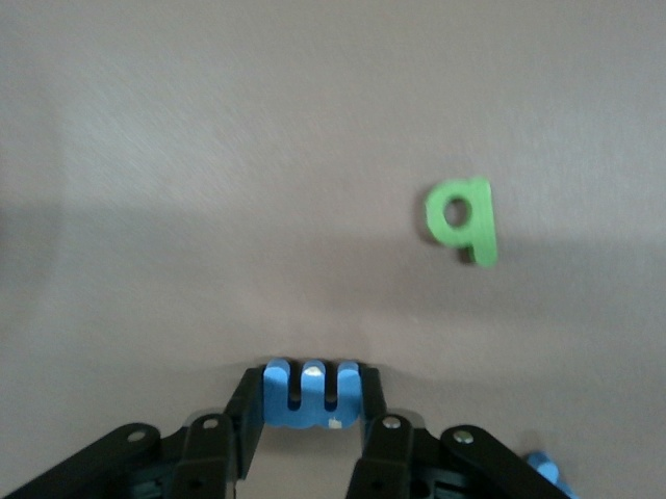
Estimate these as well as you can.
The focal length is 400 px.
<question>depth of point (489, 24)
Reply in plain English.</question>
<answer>Close to 14.4 cm.</answer>
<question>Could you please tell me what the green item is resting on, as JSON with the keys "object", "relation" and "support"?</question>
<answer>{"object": "green letter", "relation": "on", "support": "plain grey surface"}</answer>
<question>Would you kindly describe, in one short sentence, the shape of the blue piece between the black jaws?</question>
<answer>It has three rounded prongs joined along one side, like a "w" or an upside-down "m".</answer>
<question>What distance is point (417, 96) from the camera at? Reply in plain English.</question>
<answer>Maybe 14.7 cm.</answer>
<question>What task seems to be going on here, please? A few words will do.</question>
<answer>Picking up or placing toy letters.</answer>
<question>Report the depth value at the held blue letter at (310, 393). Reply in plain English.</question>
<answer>It's about 14.7 cm away.</answer>
